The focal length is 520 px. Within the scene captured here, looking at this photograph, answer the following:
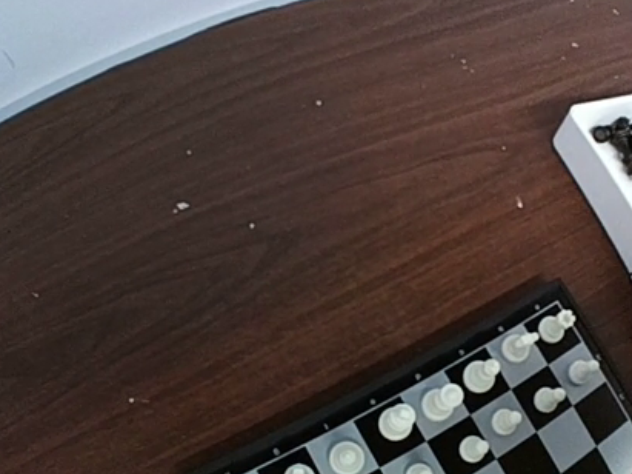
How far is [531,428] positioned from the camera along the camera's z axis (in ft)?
0.920

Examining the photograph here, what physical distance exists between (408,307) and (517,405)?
96mm

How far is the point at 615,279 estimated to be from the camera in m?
0.345

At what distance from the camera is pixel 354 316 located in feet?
1.091

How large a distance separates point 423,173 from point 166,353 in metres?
0.225

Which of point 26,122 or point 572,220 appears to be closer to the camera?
point 572,220

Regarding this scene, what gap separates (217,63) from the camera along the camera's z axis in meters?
0.436

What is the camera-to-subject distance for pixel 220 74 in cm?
43.0

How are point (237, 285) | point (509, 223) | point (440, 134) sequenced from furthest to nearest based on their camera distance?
point (440, 134)
point (509, 223)
point (237, 285)

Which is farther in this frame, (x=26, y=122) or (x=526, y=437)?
(x=26, y=122)

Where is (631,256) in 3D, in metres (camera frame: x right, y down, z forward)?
(0.237, 0.011, 0.340)

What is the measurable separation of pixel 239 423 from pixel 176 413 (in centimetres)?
4.1

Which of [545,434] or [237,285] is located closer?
[545,434]

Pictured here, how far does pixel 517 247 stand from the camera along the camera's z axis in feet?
1.167

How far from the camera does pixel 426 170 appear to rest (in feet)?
1.264

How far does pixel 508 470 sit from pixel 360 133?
10.49 inches

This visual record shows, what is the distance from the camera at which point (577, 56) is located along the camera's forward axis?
45.5 cm

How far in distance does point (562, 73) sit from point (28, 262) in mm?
491

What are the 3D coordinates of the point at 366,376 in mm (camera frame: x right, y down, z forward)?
(31, 87, 314)

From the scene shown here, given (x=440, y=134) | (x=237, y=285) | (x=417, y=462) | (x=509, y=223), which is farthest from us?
(x=440, y=134)

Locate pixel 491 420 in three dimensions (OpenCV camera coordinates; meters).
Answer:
(0.104, 0.109, 0.283)

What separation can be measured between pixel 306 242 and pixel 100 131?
0.202 m

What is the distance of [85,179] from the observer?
1.249 feet
